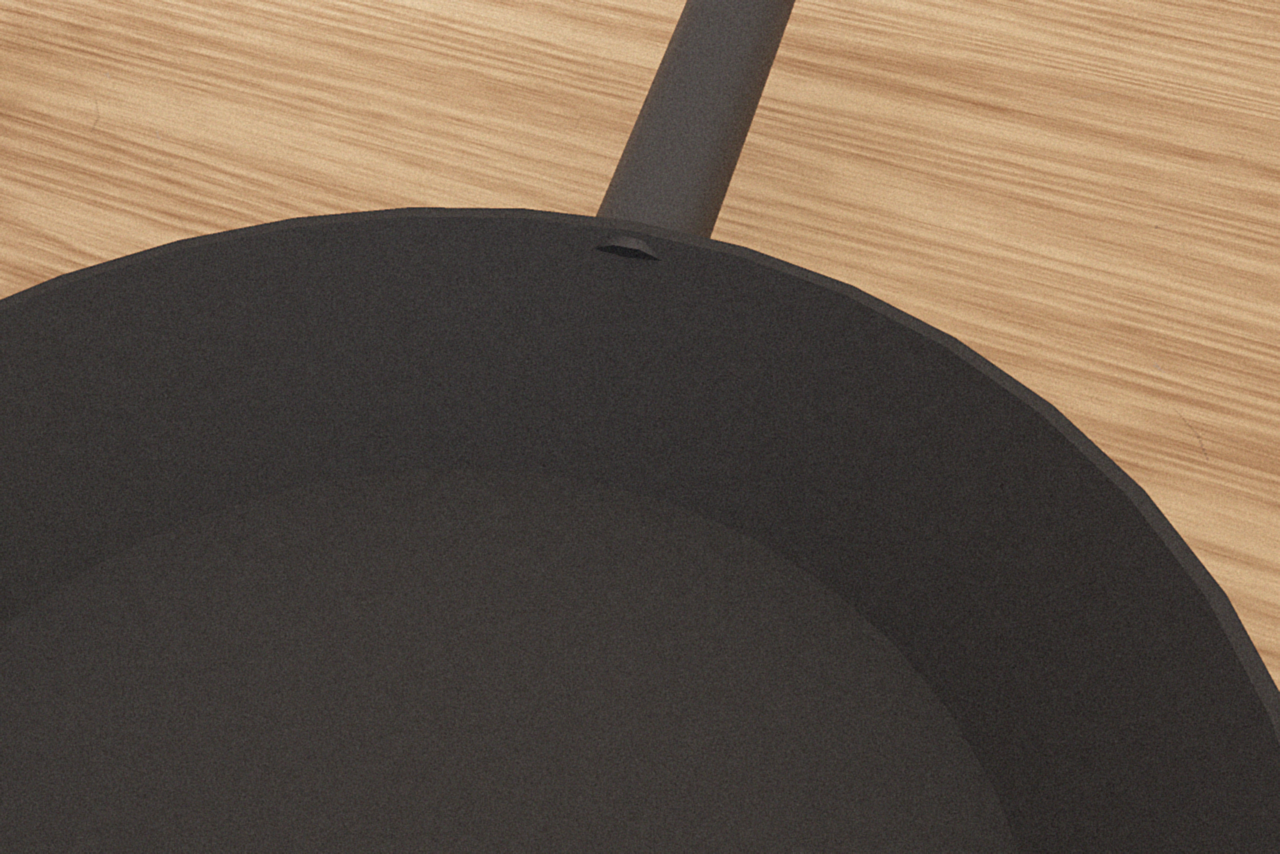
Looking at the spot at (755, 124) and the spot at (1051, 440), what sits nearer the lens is the spot at (1051, 440).
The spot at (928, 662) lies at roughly 24.8 centimetres from the camera.
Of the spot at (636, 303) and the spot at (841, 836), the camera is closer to the spot at (841, 836).
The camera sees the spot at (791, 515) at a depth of 26.7 centimetres.
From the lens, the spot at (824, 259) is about 33.7 centimetres away.
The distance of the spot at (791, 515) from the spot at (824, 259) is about 8.9 centimetres.
